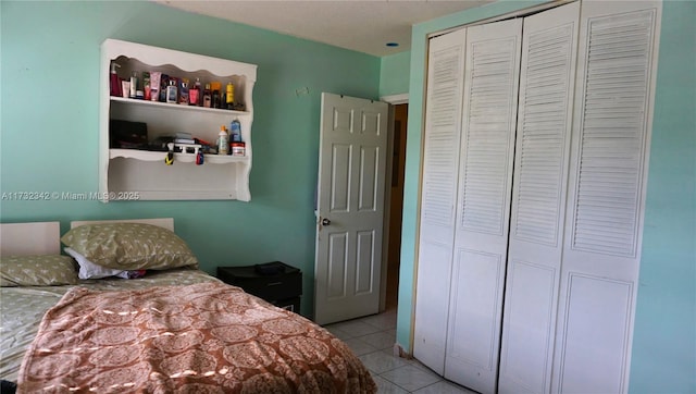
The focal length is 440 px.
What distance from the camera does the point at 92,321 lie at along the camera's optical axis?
68.5 inches

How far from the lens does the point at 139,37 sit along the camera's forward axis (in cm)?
302

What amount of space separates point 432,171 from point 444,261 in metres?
0.64

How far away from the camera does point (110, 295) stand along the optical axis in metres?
2.09

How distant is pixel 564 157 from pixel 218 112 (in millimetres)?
2318

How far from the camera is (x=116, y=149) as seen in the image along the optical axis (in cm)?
276

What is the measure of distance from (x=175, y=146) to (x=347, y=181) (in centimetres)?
157

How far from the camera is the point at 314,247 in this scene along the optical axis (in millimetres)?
4062

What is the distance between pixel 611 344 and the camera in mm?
2264

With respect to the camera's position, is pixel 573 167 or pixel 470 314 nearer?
pixel 573 167

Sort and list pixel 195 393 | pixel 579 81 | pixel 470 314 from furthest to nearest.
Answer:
pixel 470 314, pixel 579 81, pixel 195 393

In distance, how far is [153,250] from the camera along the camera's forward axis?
267cm

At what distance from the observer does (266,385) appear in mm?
1444

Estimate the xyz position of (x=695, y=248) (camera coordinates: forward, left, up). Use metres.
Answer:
(2.00, -1.58, -0.24)

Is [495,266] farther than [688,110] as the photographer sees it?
Yes

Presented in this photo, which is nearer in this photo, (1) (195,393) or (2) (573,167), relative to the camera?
(1) (195,393)

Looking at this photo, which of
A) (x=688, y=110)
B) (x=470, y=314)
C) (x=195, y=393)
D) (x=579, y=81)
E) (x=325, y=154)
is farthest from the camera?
(x=325, y=154)

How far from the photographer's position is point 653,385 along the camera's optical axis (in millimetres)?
2123

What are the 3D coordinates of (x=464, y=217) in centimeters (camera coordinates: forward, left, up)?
(293, -78, -13)

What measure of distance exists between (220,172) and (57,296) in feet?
5.01

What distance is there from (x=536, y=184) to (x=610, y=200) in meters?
0.41

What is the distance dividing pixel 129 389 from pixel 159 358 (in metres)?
0.17

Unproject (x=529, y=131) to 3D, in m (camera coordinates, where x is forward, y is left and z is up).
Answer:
(2.62, -1.08, 0.39)
